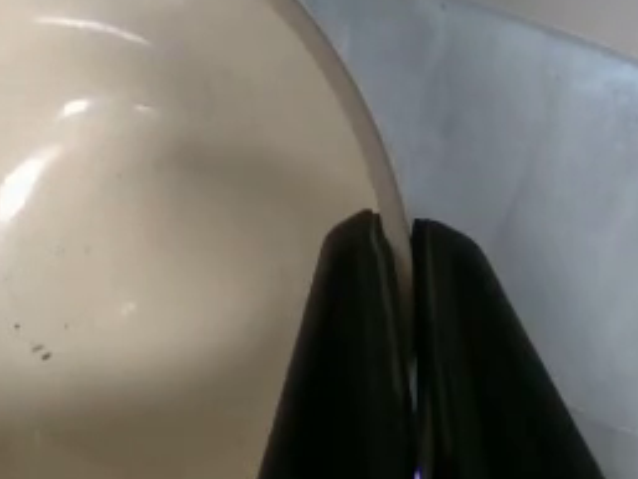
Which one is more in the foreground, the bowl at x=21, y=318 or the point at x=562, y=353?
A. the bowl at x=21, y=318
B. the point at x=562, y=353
A
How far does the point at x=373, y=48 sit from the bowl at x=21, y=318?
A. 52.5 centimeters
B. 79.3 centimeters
A
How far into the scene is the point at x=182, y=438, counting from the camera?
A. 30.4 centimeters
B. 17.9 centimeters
B
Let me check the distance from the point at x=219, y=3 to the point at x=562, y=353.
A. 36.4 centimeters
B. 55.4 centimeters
B
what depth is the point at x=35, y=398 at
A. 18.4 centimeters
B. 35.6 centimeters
A
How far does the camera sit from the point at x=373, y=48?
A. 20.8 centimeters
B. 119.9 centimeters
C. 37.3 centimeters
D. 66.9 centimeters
D
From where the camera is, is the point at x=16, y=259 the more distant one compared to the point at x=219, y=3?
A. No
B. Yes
B
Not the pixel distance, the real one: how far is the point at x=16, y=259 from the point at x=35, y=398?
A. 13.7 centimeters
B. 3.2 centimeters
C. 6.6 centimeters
B
